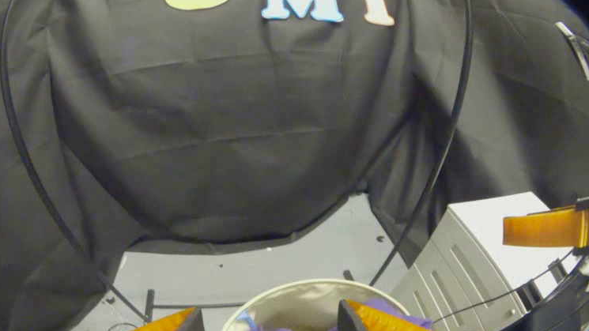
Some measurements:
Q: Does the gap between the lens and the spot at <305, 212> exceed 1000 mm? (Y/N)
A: Y
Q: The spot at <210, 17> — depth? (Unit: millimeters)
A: 777 mm
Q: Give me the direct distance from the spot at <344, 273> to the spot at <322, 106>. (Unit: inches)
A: 34.2 in
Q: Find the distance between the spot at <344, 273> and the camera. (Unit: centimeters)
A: 105.6 cm
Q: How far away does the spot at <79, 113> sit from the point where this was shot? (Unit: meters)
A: 0.720 m
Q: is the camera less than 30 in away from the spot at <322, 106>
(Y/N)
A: N
